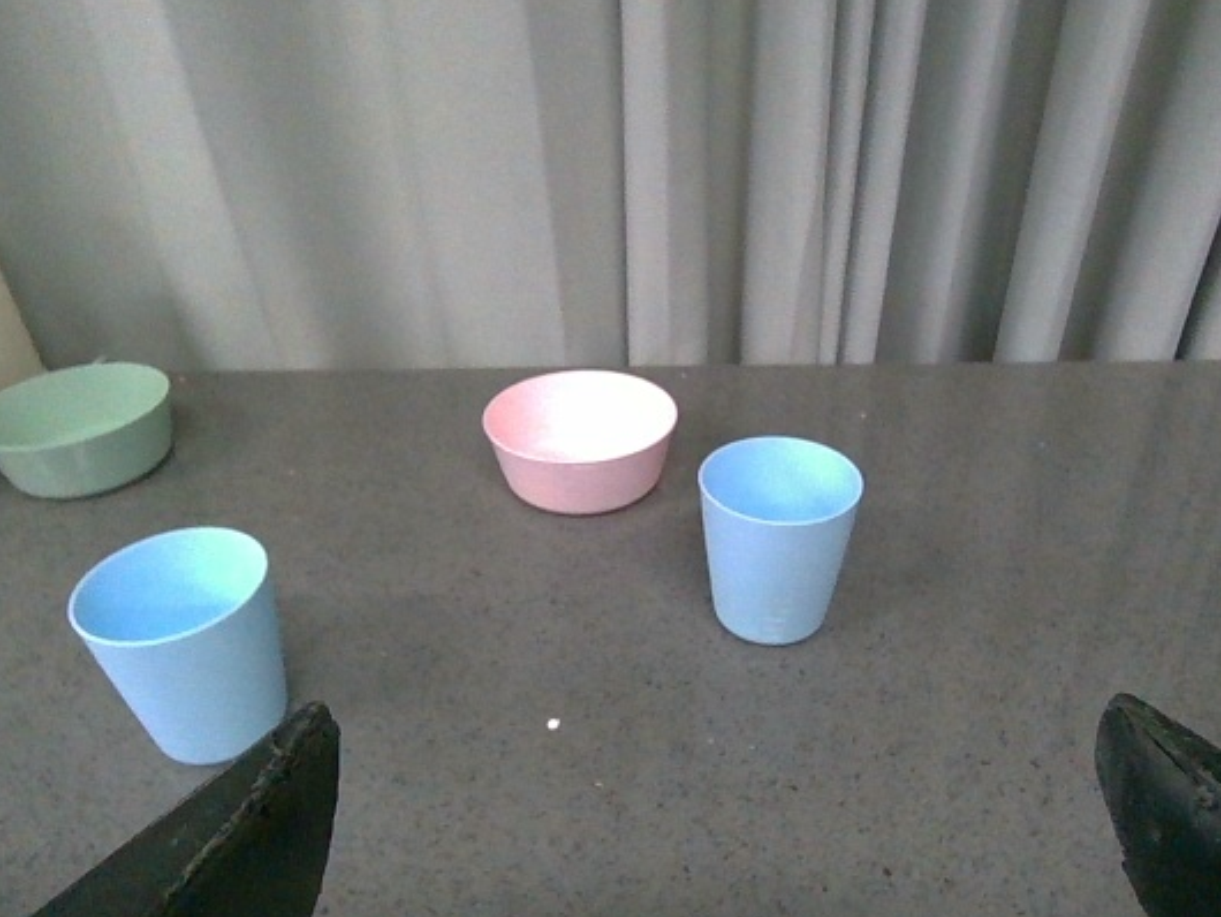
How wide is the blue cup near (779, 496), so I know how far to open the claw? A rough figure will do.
7 centimeters
